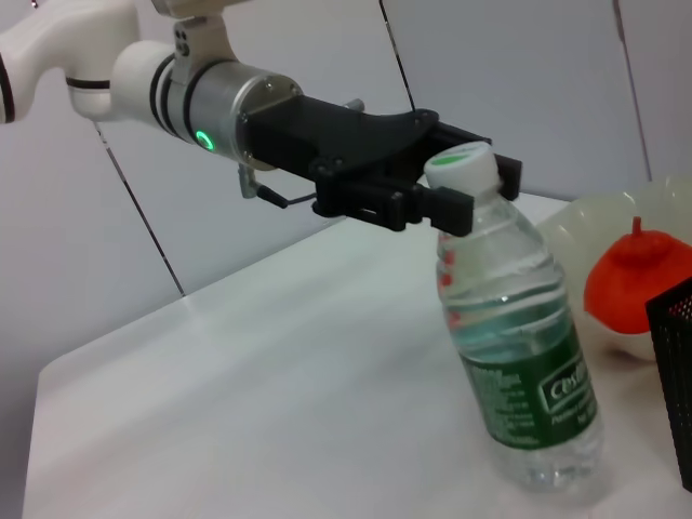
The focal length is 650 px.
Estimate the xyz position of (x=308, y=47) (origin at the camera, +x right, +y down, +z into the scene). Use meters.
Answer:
(-0.058, -0.280, 0.862)

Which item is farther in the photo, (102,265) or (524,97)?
(102,265)

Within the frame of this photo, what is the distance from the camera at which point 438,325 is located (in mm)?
568

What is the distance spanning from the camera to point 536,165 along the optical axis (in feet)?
2.440

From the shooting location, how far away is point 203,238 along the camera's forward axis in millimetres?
880

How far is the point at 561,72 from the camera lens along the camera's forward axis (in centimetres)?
64.1

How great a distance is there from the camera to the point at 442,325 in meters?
0.566

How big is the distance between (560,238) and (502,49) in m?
0.269

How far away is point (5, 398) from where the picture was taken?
2.718ft

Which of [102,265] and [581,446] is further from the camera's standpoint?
[102,265]

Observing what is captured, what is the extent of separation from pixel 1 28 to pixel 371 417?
0.600m

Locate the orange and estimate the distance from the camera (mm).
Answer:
(638, 276), 425 mm

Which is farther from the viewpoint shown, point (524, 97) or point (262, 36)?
point (262, 36)

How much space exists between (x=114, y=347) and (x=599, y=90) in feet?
1.975

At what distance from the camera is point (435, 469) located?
40.9cm

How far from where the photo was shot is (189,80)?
382mm

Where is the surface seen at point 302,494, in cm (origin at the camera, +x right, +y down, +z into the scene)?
(-3.3, 15.3, 43.0)

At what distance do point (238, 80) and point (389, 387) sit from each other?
10.24 inches
